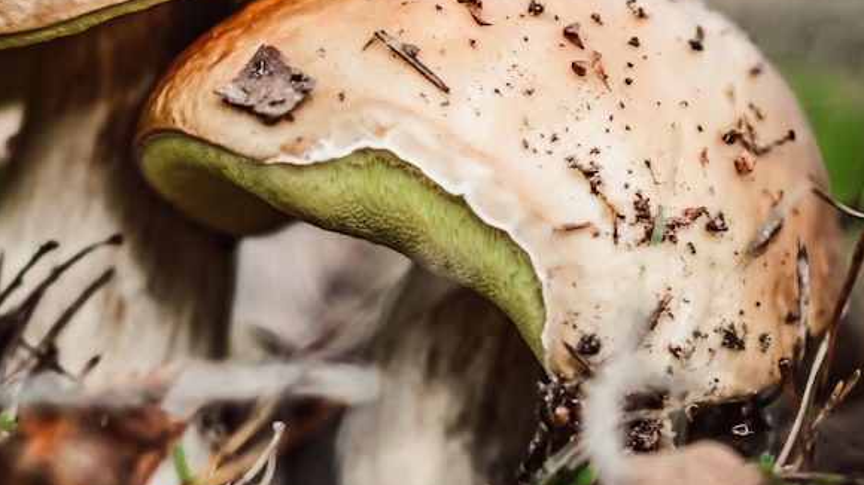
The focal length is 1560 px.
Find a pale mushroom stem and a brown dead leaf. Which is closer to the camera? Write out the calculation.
Pale mushroom stem: pixel (100, 206), depth ≈ 21.8 cm
Brown dead leaf: pixel (11, 476), depth ≈ 14.3 cm
Compare the depths: 14.3 < 21.8
Answer: brown dead leaf
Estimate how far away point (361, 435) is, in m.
0.212
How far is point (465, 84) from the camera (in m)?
0.173
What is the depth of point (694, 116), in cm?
18.0
